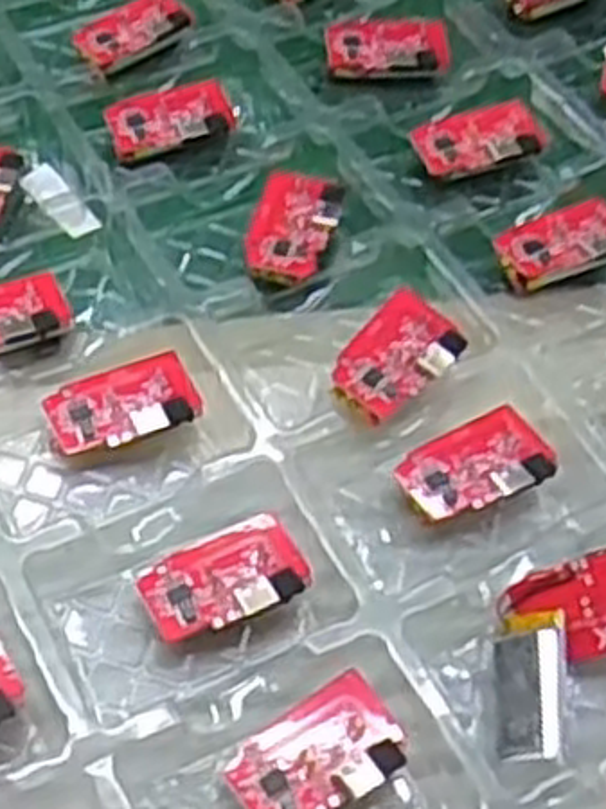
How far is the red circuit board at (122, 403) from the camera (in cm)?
29.6
